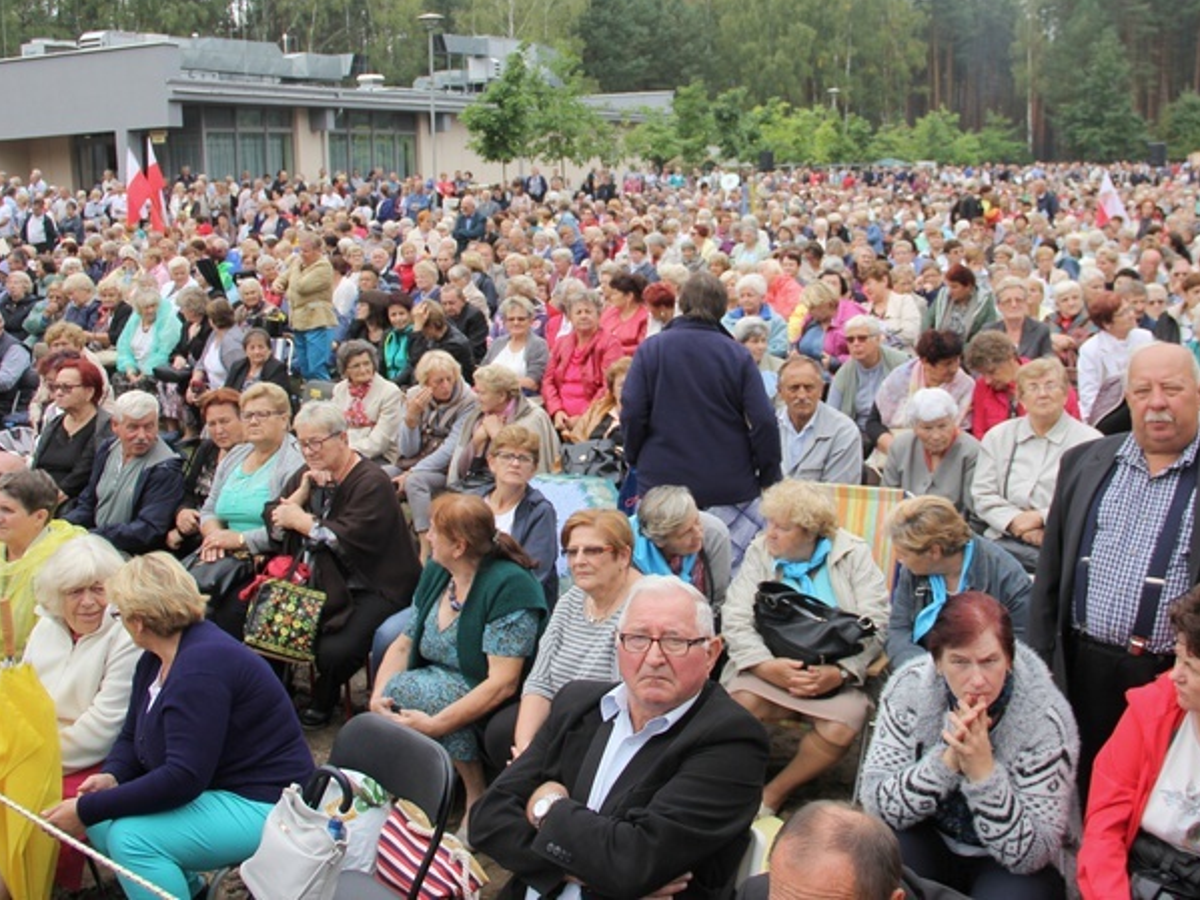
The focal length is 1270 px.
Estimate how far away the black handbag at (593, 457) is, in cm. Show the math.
Edges: (562, 465), (626, 465)
Actual span ≈ 32.2 cm
Apparent span = 626 - 562 = 64 px
Depth = focal length · actual span / apparent span = 1270 · 32.2 / 64 = 639.0 cm
